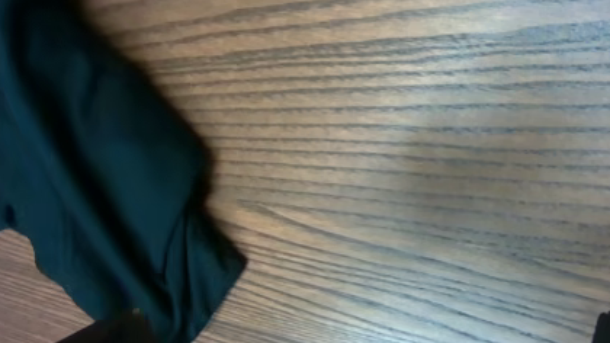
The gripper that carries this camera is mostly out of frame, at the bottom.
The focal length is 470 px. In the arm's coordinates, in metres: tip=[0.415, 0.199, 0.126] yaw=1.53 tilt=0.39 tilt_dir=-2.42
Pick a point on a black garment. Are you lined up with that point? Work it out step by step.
Black garment: pixel (71, 148)
Going straight down, the gripper lands at: (451, 194)
Error right in the image: about -0.193 m
Error up in the image: about 0.017 m
Image right, in the arm's axes = (cos(yaw), sin(yaw)) = (cos(1.53), sin(1.53)) = (0.041, 0.999)
Image up, in the arm's axes = (-sin(yaw), cos(yaw)) = (-0.999, 0.041)
Move = error right * image right + error up * image up = -0.193 * (0.041, 0.999) + 0.017 * (-0.999, 0.041) = (-0.025, -0.192) m
Target = tip + move = (0.415, 0.199) + (-0.025, -0.192) = (0.390, 0.007) m
Length of the move = sqrt((-0.025)^2 + (-0.192)^2) = 0.194 m
Lined up (within 0.02 m)? 0.194 >= 0.02, so no
